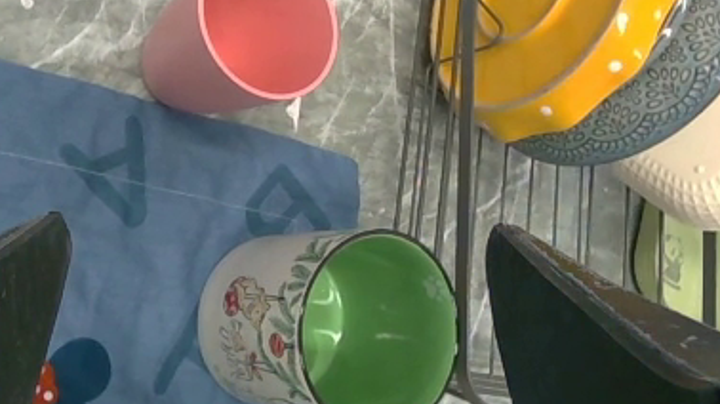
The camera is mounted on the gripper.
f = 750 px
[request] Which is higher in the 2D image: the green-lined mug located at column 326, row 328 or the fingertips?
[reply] The fingertips
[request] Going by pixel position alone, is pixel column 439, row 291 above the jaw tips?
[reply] No
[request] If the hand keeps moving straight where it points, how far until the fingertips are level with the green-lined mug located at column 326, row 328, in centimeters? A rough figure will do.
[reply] About 12cm
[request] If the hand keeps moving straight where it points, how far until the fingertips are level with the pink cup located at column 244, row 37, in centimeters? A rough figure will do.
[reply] About 24cm
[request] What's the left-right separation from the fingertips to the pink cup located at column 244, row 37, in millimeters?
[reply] 31mm left
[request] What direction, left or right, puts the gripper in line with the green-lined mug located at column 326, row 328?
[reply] Right
